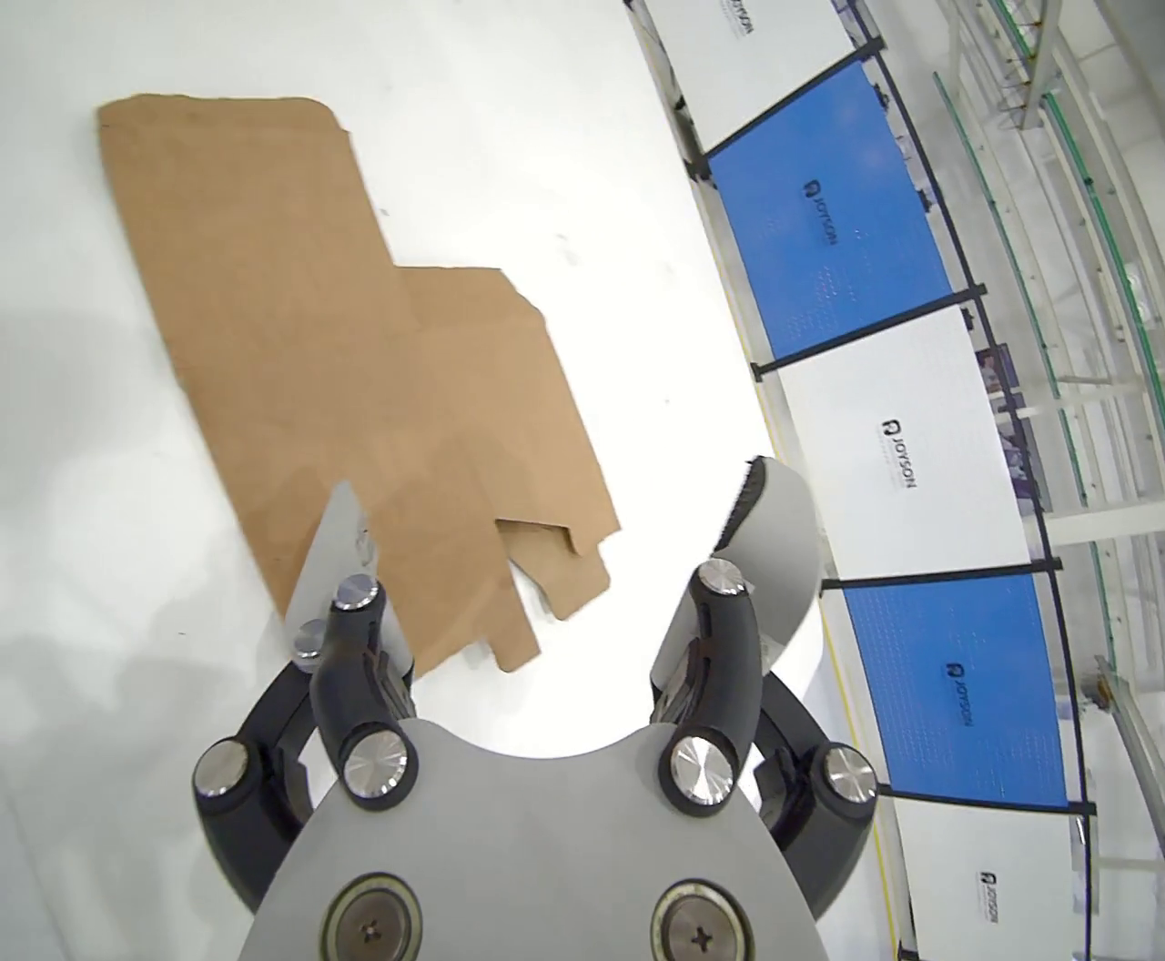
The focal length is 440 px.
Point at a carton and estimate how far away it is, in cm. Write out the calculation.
Position in the image: (346, 364)
Edge pixels: (263, 99), (474, 641)
Apparent span = √((474 − 263)² + (641 − 99)²) = 582 px
Actual span ≈ 23.8 cm
Distance from the camera = focal length × actual span ÷ apparent span = 440 × 23.8 ÷ 582 = 18.0 cm
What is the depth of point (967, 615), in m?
2.25
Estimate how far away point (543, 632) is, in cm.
20.4
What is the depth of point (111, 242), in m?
0.12
